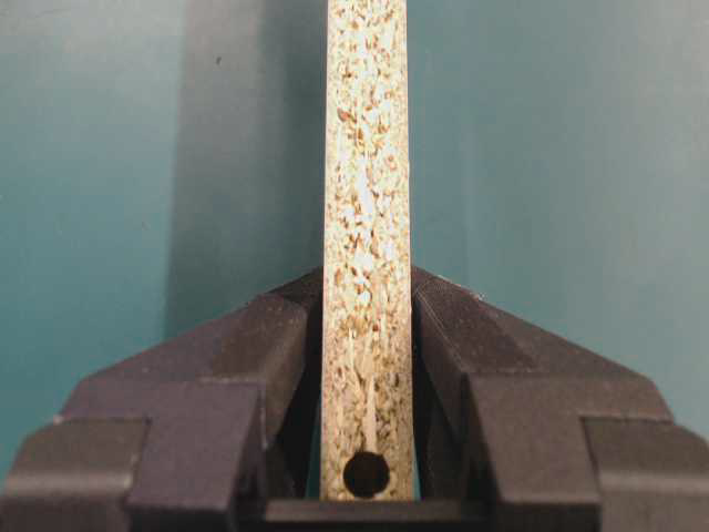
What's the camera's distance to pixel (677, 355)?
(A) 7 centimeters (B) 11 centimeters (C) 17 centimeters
C

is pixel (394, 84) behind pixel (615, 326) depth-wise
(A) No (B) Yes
A

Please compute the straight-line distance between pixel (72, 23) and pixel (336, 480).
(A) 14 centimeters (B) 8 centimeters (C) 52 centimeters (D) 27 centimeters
A

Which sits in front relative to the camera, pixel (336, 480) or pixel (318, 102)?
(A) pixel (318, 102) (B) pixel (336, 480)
B

